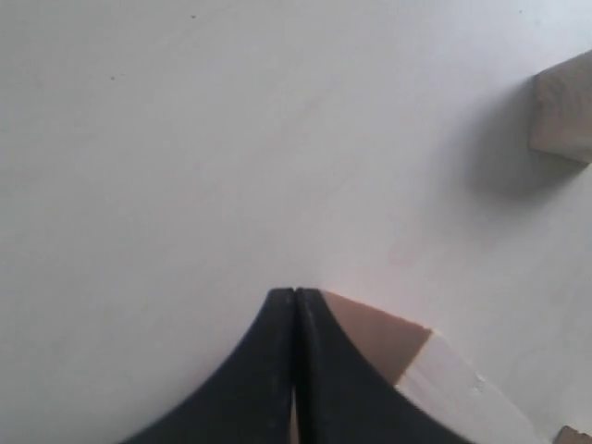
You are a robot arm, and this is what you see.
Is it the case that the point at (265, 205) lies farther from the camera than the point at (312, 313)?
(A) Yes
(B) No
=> A
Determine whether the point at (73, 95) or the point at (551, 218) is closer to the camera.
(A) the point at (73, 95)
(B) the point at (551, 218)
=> A
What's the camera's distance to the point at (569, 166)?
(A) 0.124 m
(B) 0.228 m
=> B
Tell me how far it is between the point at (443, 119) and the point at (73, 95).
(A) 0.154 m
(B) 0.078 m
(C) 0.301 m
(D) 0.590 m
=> A
